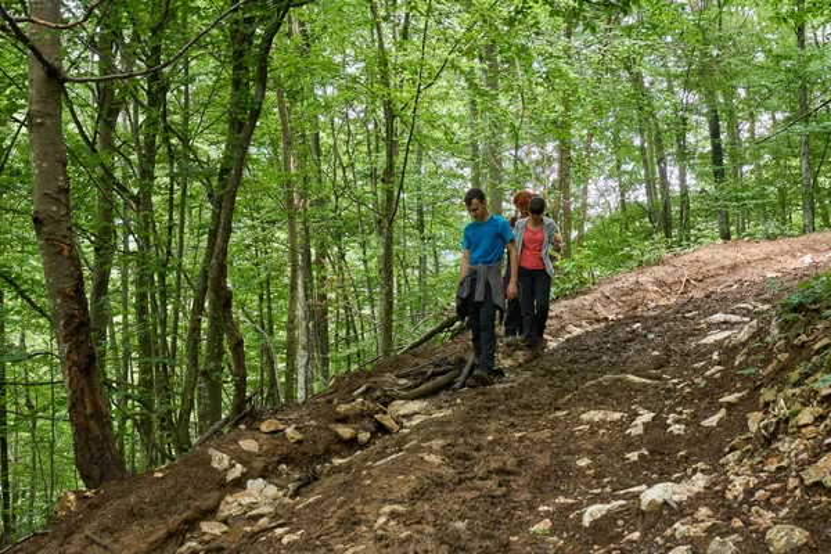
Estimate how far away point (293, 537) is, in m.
3.53
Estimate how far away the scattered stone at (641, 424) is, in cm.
417.0
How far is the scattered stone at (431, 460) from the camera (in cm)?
417.6
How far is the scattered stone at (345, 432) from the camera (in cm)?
541.4
